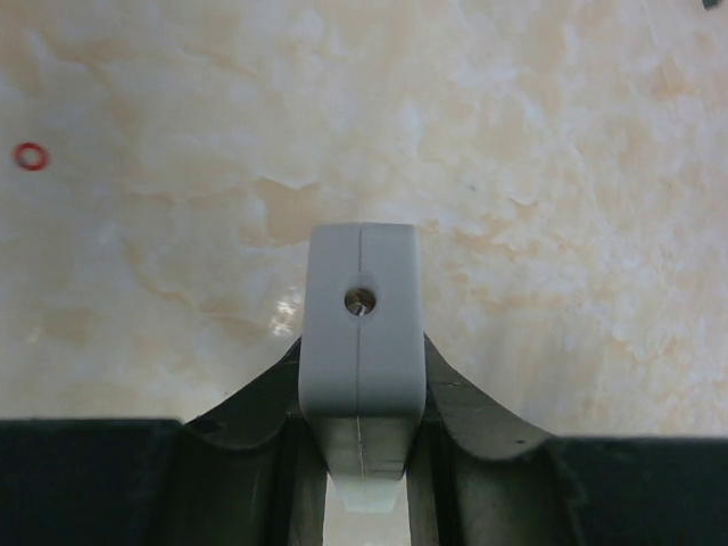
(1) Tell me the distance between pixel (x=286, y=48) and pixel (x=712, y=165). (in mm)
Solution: 383 mm
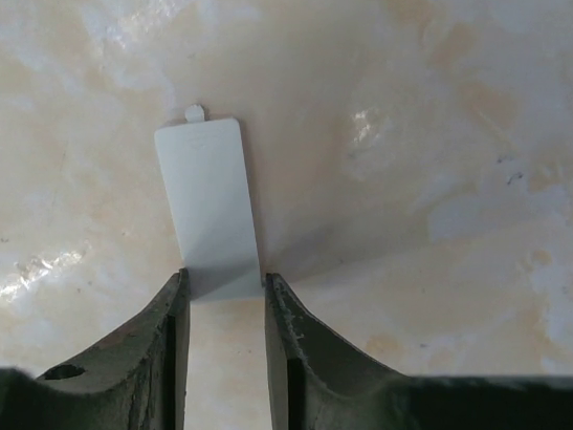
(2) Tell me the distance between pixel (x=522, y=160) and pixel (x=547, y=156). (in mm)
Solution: 6 mm
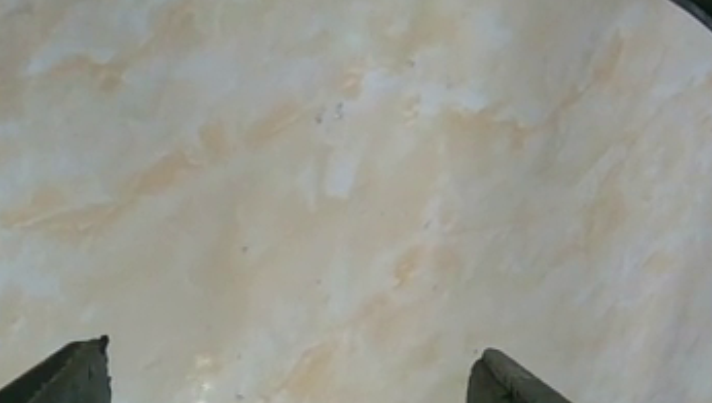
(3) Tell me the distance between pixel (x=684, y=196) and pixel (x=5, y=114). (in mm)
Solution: 355 mm
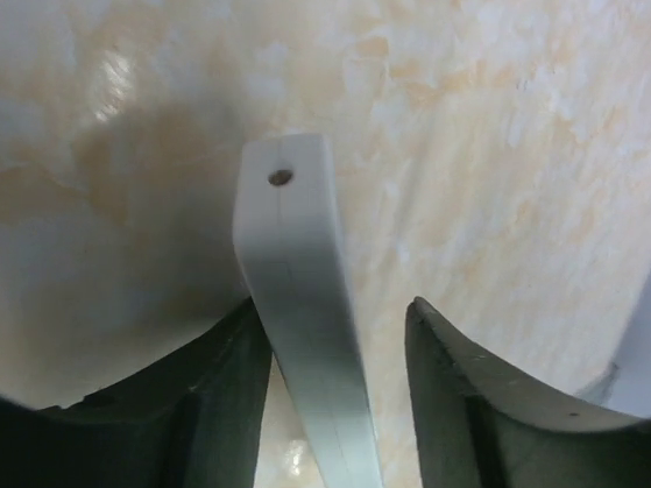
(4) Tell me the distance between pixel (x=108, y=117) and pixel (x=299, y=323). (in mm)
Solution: 57 mm
